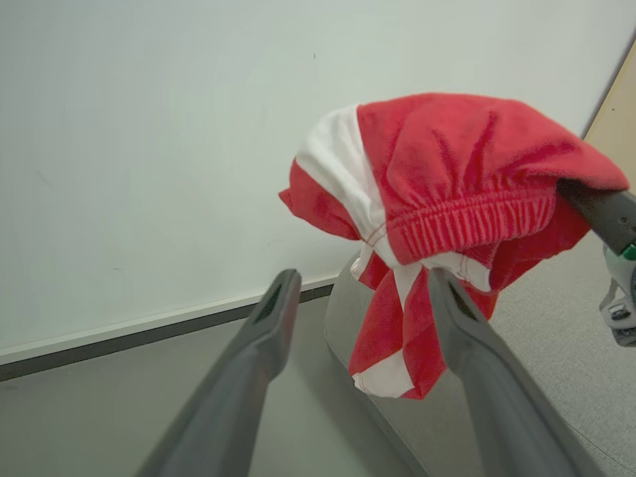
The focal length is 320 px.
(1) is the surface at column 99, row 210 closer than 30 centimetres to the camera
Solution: No
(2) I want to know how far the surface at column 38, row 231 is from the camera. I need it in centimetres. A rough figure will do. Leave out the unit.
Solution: 52
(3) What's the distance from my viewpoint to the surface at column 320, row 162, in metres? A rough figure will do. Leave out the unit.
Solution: 0.13
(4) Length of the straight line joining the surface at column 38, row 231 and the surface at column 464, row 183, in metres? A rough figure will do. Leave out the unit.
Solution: 0.63
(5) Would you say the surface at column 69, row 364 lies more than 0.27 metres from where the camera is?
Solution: Yes
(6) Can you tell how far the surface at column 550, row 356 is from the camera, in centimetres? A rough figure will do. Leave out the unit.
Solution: 39
